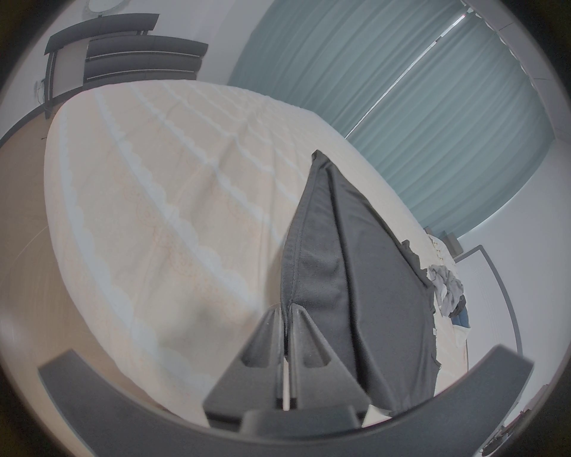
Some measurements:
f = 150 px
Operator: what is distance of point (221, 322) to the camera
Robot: 9.7cm.
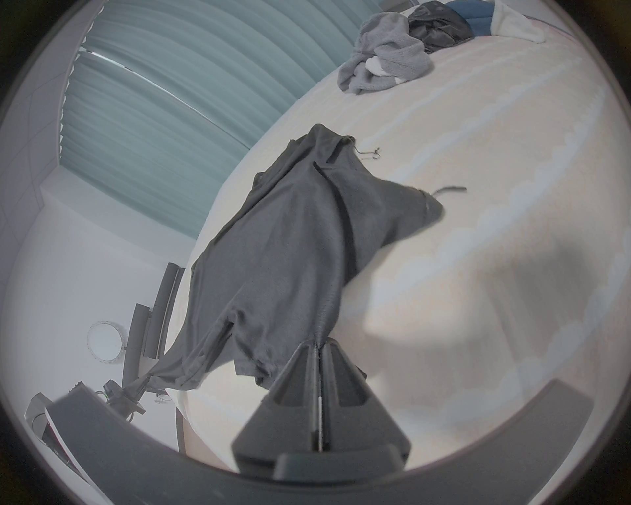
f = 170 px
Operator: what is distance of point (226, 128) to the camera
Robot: 113.2cm.
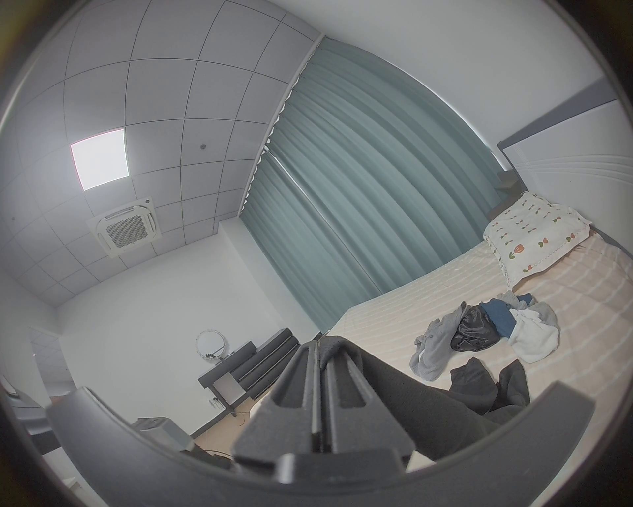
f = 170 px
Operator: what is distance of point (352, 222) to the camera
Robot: 185.2cm.
